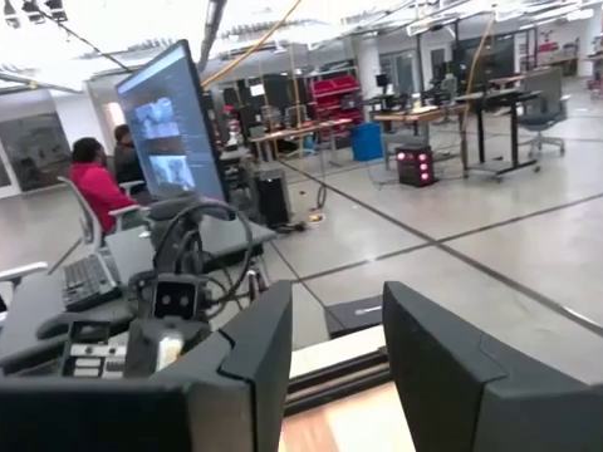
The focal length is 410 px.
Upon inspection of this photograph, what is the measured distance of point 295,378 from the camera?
786 millimetres

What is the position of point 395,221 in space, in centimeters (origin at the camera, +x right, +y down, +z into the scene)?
(94.8, -4.4, 414.9)

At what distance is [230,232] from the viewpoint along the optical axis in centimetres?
132.2

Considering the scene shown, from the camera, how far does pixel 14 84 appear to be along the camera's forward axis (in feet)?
16.508

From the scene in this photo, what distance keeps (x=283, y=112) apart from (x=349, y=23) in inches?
60.68

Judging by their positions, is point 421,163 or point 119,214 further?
point 421,163

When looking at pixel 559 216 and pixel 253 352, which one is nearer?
pixel 253 352

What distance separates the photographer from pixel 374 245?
3671mm

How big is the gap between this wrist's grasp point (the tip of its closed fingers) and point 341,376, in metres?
0.723

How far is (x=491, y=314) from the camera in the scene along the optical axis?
7.871ft

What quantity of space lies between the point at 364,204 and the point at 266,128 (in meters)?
1.969

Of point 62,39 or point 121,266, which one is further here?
point 62,39

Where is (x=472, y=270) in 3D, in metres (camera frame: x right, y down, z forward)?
(1.239, 0.322, 2.949)

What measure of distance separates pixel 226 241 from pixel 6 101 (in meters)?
5.461

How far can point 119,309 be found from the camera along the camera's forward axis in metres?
1.102

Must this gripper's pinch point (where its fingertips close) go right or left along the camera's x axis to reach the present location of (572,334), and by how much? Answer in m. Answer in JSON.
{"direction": "right", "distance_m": 1.403}

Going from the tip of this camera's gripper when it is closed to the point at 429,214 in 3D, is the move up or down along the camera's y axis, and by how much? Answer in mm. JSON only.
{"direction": "up", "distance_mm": 142}

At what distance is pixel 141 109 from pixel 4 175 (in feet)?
17.184

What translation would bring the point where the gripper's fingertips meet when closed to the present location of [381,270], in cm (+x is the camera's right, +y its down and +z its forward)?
(61.2, 32.9, 308.3)

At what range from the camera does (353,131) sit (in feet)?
21.065

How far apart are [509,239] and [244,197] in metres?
2.709

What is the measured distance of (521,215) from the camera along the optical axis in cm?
374.0

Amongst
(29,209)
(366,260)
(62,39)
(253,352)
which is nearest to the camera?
(253,352)

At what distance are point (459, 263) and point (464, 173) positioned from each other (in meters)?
2.443

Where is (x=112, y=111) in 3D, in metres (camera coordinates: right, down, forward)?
(-2.505, -1.522, 5.378)

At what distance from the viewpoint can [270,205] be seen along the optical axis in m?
4.459

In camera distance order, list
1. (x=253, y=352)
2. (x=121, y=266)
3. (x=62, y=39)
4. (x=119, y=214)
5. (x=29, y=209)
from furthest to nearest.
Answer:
(x=29, y=209) > (x=62, y=39) > (x=119, y=214) > (x=121, y=266) > (x=253, y=352)
